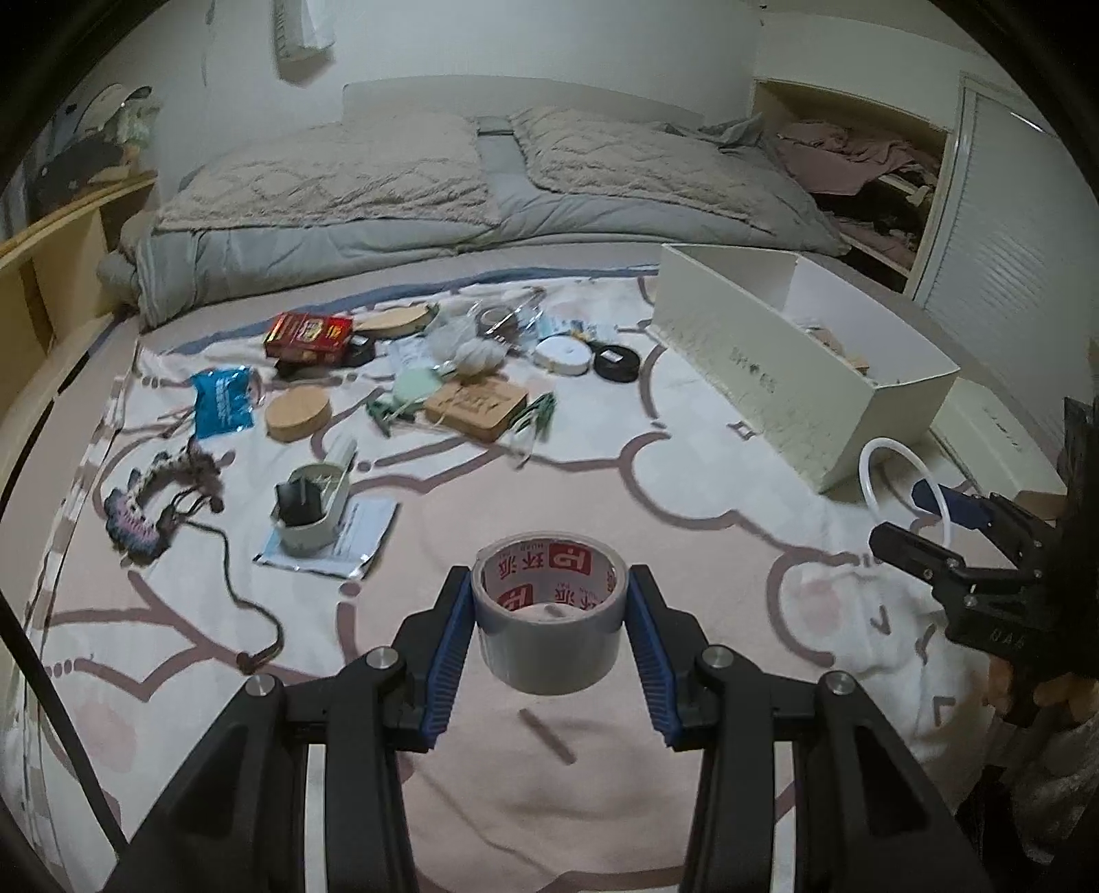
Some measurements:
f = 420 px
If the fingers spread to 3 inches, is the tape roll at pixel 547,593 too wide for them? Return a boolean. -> False
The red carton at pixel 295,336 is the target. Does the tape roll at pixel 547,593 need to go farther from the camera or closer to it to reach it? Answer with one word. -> Farther
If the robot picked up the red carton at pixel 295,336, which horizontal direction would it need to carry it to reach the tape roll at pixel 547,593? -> Right
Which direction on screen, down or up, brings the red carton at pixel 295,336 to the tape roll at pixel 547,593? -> Down
